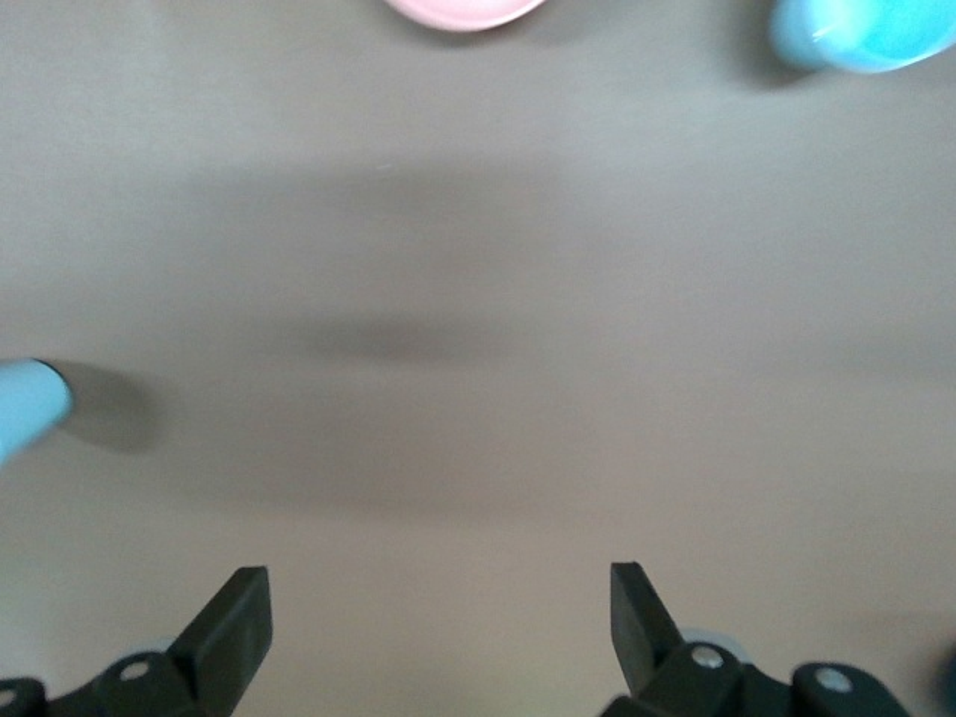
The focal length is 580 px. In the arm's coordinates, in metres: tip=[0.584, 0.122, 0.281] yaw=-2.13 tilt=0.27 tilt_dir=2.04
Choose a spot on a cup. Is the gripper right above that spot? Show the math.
Cup: pixel (858, 36)
Where the gripper would land: (517, 310)
Gap right in the picture ≈ 0.199 m
Gap up in the picture ≈ 0.175 m
Picture right, in the arm's axes = (cos(yaw), sin(yaw)) = (cos(-2.13), sin(-2.13)) = (-0.531, -0.848)
Picture up, in the arm's axes = (-sin(yaw), cos(yaw)) = (0.848, -0.531)
Move = gap right · picture right + gap up · picture up = 0.199 · (-0.531, -0.848) + 0.175 · (0.848, -0.531) = (0.043, -0.262) m
Goal = tip + move = (0.584, 0.122) + (0.043, -0.262) = (0.627, -0.140) m
Length of the move = √(0.043² + (-0.262)²) = 0.266 m
Lined up (within 0.02 m)? 0.266 ≥ 0.02, so no
